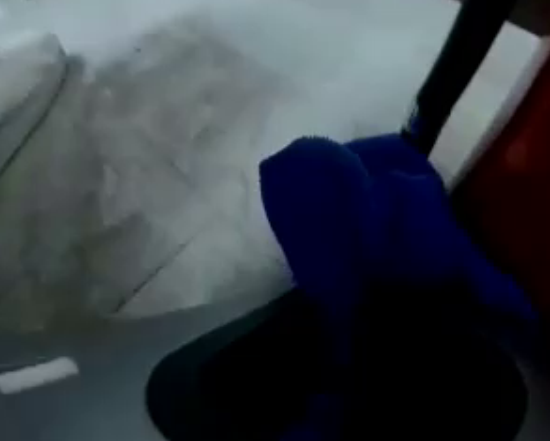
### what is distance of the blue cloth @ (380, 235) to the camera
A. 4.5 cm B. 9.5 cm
B

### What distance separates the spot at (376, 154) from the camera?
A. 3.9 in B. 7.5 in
A

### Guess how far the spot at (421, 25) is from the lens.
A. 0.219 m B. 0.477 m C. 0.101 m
A

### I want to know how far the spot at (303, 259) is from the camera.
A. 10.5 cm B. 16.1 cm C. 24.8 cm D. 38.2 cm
A

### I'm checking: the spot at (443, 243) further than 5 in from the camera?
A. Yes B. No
B

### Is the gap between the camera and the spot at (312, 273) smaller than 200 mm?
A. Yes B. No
A

